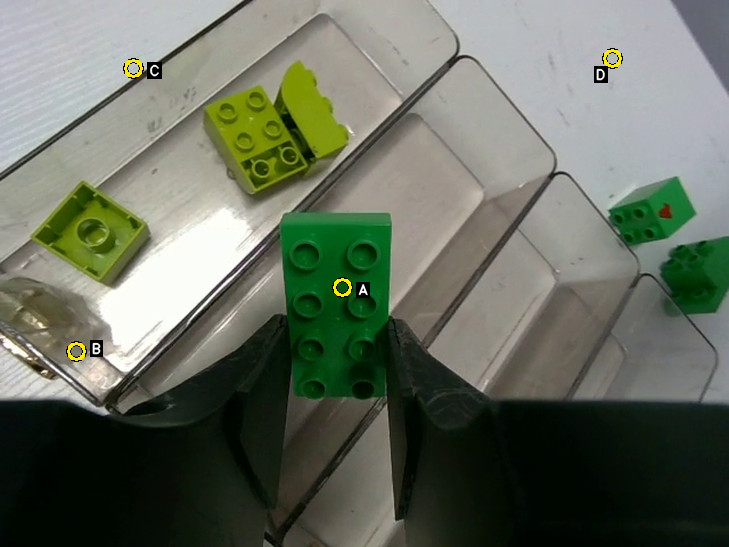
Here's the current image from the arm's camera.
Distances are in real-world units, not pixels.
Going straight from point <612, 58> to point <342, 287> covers 35.0 cm.
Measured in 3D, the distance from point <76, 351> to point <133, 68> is 14.5 cm.
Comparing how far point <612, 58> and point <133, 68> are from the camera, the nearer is point <133, 68>.
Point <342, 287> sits 13.4 cm from the camera.
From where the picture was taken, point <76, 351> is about 16.8 cm away.
